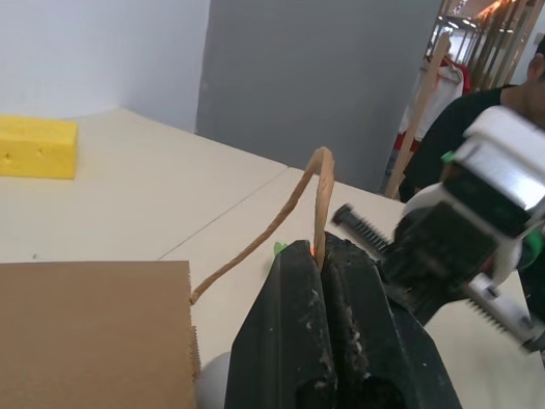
**Question:** How far into the scene is the spot at pixel (439, 292), counting from the camera, in inches? Answer in JSON.
**Answer:** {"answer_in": 7.2}

**Question:** what's the real distance the spot at pixel (62, 384) to the spot at pixel (296, 280)
I need it in inches. Answer in JSON.
**Answer:** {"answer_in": 3.0}

**Question:** What is the range offset of the spot at pixel (463, 181) behind the spot at pixel (62, 384), in inches? Answer in JSON.
**Answer:** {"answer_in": 2.0}

**Question:** the camera and the spot at pixel (526, 339) less than 12 inches apart? Answer in JSON.
**Answer:** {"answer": true}

**Question:** What distance is the spot at pixel (296, 280) from the camera at, in inches? Answer in JSON.
**Answer:** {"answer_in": 2.8}

**Question:** Find which of the spot at pixel (212, 34) and the spot at pixel (516, 309) lies farther from the camera. Answer in JSON.
**Answer:** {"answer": "spot at pixel (212, 34)"}

**Question:** In three-dimensional space, how far apart are the spot at pixel (516, 309) and the spot at pixel (526, 339), in inches? Answer in JSON.
**Answer:** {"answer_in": 0.6}

